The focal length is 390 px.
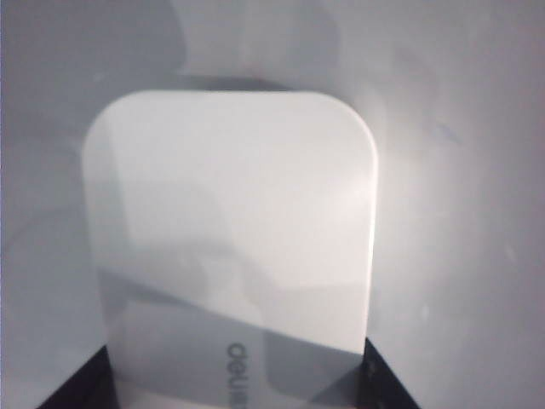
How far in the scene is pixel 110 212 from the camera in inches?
3.23

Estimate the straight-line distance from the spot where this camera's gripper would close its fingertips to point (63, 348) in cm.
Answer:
11.0

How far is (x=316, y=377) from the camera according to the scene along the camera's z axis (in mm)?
94

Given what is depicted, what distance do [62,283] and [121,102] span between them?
101 millimetres

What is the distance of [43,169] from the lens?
13.3 cm

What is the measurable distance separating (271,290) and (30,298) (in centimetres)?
12.0

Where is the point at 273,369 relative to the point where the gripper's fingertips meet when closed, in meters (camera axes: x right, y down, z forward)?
(0.008, 0.002, -0.003)

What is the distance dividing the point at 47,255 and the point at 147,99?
98 millimetres

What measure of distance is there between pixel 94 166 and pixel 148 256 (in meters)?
0.022

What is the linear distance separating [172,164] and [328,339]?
0.175ft

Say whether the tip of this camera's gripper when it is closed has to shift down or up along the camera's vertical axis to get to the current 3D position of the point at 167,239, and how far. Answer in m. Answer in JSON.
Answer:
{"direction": "up", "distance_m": 0.029}

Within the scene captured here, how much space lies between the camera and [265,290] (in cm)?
8.8

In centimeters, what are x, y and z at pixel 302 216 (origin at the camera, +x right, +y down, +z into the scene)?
(0.5, 0.3, 8.4)

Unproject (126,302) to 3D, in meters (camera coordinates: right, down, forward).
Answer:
(-0.034, 0.022, 0.087)

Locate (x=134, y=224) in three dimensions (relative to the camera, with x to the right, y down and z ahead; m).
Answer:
(-0.030, 0.005, 0.083)

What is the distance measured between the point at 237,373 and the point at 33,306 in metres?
0.110

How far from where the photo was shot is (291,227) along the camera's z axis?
0.084m

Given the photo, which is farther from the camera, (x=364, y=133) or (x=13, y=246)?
(x=13, y=246)

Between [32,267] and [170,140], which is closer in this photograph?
[170,140]

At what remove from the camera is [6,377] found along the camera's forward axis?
19.3 cm

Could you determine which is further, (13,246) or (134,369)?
(13,246)

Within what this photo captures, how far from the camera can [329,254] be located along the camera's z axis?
0.086 m

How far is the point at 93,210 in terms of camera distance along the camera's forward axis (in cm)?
8.2

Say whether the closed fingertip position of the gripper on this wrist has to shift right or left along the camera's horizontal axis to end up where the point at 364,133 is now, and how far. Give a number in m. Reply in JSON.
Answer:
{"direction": "right", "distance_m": 0.027}

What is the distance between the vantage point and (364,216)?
0.085m
